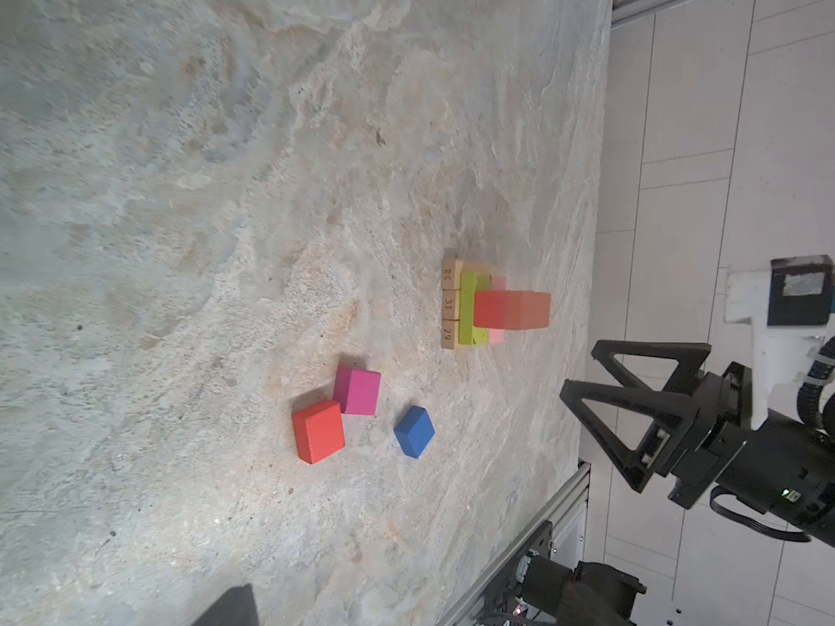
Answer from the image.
<question>What's the range from the camera to the magenta cube located at (357, 383)?
(A) 28.4 centimetres
(B) 45.7 centimetres</question>
<answer>A</answer>
<question>What is the current distance between the fingertips and the blue cube located at (414, 431)?
(A) 45.9 centimetres
(B) 24.9 centimetres</question>
<answer>B</answer>
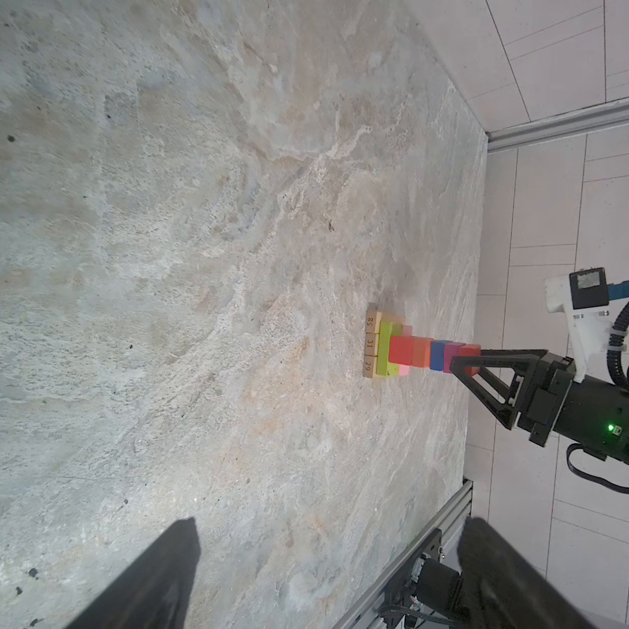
<question>What's the range from the camera to the started wood block tower?
(A) 21.7 centimetres
(B) 40.8 centimetres</question>
<answer>B</answer>
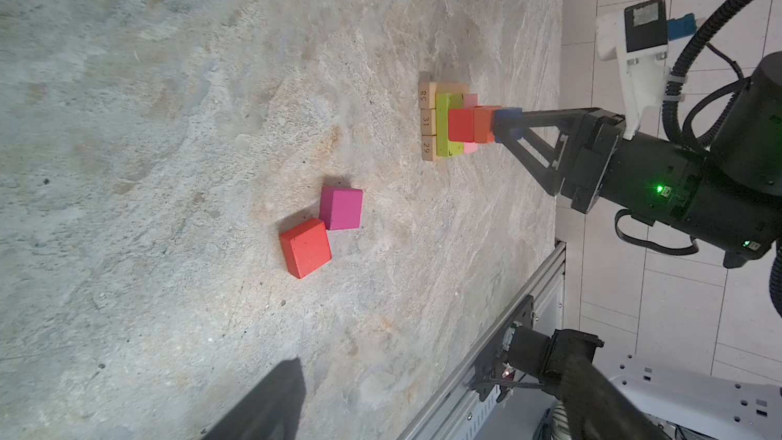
<question>What's the range from the camera to the red cube located at (303, 242)?
(A) 25.0 centimetres
(B) 38.1 centimetres
(C) 16.4 centimetres
(D) 10.8 centimetres</question>
<answer>A</answer>
